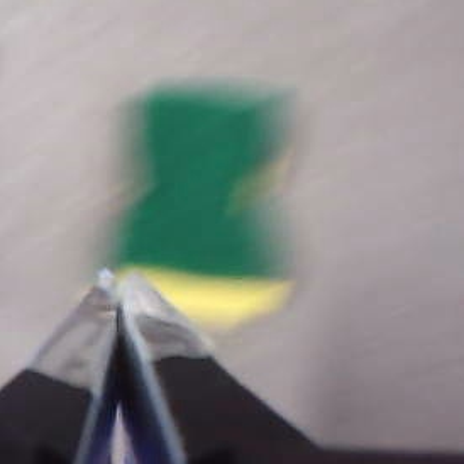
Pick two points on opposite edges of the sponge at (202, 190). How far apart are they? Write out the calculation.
Actual span ≈ 10.7 cm
Edge pixels: (202, 83), (202, 322)
Span in the image = 322 - 83 = 239 px
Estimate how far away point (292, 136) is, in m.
0.375
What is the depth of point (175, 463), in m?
0.081
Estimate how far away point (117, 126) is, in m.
0.385
